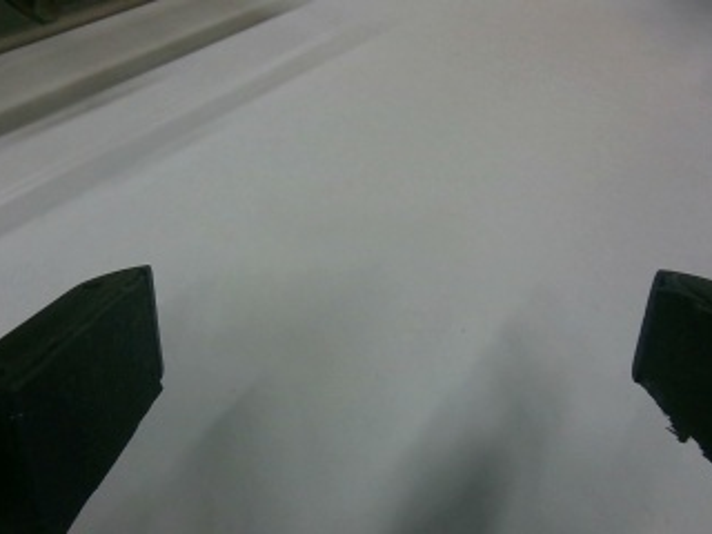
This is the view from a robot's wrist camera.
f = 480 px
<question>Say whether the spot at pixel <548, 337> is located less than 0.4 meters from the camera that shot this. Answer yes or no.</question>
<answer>yes</answer>
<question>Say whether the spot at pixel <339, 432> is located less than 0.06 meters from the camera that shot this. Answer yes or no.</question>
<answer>no</answer>
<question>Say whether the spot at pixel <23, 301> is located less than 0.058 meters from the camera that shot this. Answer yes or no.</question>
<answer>no</answer>
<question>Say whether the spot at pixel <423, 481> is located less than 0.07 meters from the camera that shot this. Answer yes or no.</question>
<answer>no</answer>
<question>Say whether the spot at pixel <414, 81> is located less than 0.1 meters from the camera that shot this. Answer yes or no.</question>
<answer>no</answer>
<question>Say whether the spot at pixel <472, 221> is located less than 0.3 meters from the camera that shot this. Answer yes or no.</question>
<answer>yes</answer>
